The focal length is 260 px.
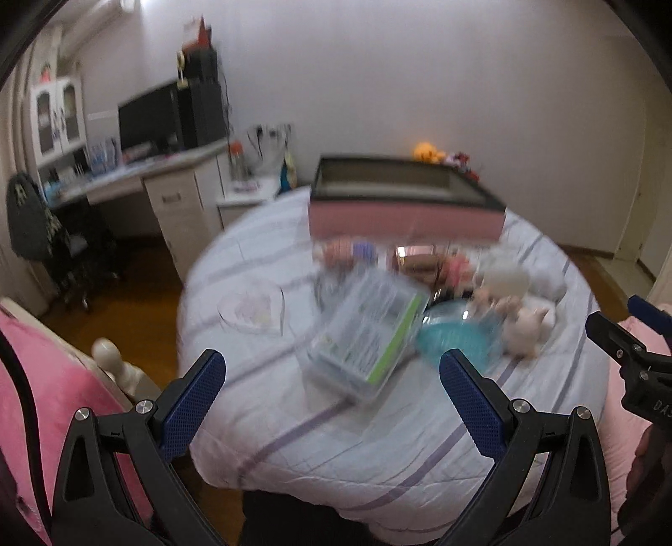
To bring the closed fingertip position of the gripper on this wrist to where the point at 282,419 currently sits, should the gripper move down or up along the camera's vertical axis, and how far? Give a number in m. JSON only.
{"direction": "down", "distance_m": 0.056}

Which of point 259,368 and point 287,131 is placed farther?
point 287,131

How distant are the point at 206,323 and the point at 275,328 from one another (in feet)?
0.218

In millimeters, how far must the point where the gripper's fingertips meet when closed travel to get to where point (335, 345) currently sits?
20

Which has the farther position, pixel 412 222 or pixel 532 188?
pixel 532 188

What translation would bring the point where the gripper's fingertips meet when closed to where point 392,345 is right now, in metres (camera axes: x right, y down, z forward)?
(0.038, 0.007, 0.021)

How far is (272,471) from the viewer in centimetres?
12.7

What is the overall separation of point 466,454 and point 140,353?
132.4 centimetres

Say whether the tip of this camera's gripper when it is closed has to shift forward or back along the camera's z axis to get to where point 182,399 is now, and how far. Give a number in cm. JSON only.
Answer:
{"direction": "back", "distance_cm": 6.1}

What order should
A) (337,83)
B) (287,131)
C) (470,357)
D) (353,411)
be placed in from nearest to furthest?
(353,411), (470,357), (337,83), (287,131)

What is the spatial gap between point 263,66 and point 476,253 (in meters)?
1.469

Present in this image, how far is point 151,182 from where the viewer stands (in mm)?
937

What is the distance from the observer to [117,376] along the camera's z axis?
0.370 m

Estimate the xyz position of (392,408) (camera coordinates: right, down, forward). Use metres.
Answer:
(0.041, 0.085, 0.149)

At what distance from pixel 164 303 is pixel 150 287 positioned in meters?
0.235

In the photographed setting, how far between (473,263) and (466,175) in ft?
0.739

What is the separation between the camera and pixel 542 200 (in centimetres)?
140.3

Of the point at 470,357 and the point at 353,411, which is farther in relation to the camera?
the point at 470,357

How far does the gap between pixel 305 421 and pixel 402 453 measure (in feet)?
0.209

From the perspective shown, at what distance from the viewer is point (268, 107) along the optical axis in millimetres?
1204

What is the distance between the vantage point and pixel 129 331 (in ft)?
3.453

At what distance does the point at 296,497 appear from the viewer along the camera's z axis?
0.412 ft

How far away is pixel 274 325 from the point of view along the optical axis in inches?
8.22

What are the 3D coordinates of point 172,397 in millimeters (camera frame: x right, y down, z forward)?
(-53, 41, 69)

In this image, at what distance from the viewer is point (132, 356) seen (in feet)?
3.075

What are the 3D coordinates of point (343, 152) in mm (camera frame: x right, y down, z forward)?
(79, -717, 1370)

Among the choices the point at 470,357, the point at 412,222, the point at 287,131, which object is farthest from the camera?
the point at 287,131
